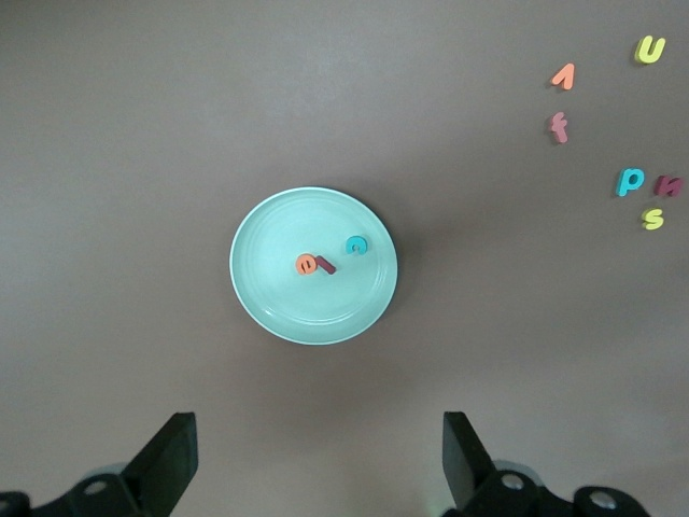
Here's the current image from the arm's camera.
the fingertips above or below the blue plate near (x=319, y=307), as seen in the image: Below.
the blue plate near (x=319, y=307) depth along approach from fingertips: 14.2 inches.
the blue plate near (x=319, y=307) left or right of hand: Left.
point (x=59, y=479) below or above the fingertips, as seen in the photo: Below.
